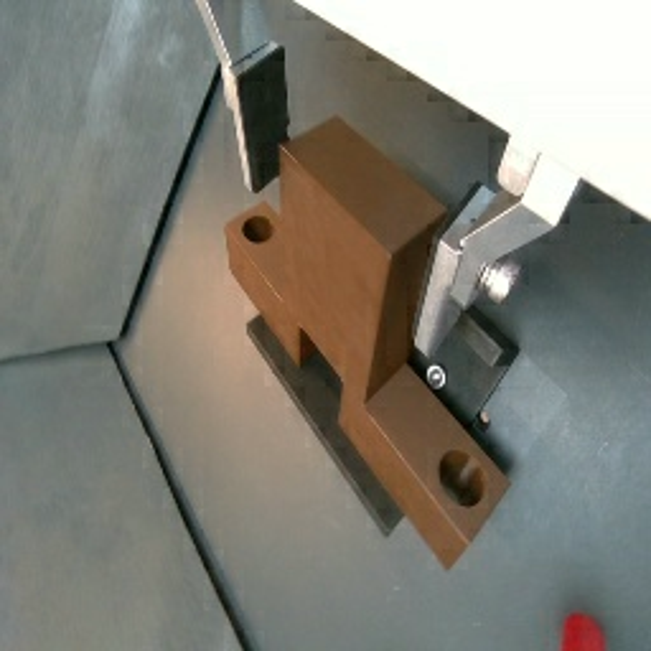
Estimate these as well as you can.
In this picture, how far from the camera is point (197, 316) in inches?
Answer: Its depth is about 12.7 inches.
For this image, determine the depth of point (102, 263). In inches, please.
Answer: The depth is 13.9 inches.
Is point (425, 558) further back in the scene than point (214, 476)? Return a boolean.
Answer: False
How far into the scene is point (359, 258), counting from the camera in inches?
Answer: The depth is 5.6 inches.
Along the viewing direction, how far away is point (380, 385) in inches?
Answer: Looks like 7.2 inches.
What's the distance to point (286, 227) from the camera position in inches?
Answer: Around 6.9 inches.
